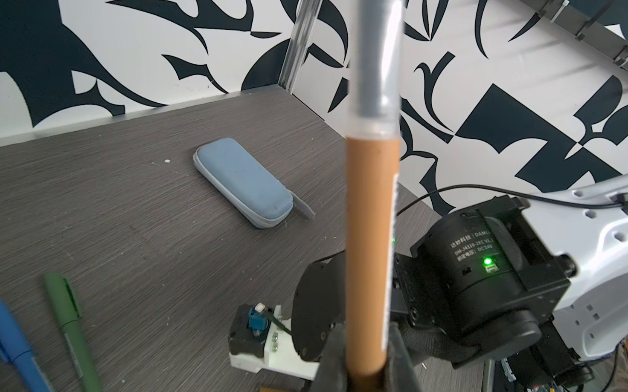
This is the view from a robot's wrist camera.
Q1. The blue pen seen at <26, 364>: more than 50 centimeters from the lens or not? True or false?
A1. false

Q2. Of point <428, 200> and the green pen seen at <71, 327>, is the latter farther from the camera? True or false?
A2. false

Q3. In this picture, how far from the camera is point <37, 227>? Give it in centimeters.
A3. 38.5 centimeters

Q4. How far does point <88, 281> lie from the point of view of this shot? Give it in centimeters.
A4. 36.3 centimeters

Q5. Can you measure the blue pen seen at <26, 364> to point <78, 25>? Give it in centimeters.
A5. 39.1 centimeters

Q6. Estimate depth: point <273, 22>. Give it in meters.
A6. 0.694 meters

